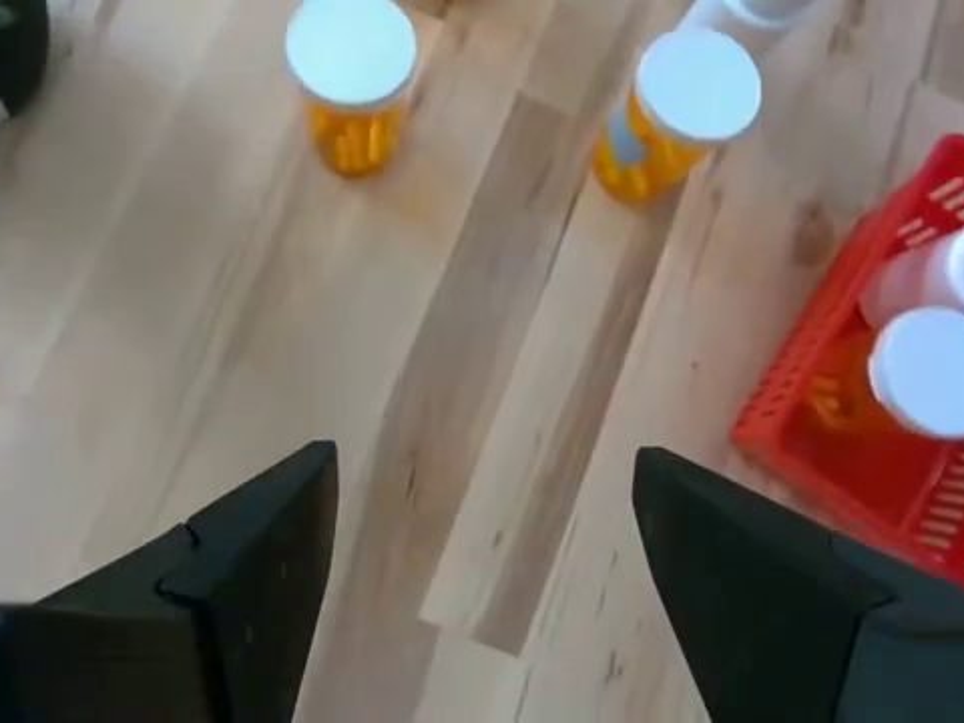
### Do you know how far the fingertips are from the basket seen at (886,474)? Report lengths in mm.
roughly 255 millimeters

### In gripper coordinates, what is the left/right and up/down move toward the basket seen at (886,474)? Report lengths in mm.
right 186 millimeters, then down 85 millimeters

